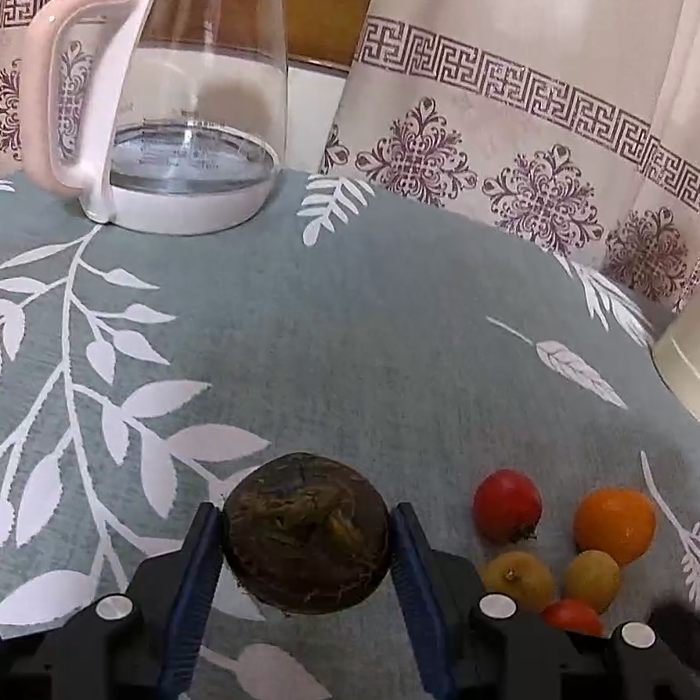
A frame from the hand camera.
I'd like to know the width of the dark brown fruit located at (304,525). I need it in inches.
1.5 in.
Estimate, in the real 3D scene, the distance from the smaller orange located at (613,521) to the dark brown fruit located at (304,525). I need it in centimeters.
14.5 cm.
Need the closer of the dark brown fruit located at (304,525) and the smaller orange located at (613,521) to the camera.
The dark brown fruit.
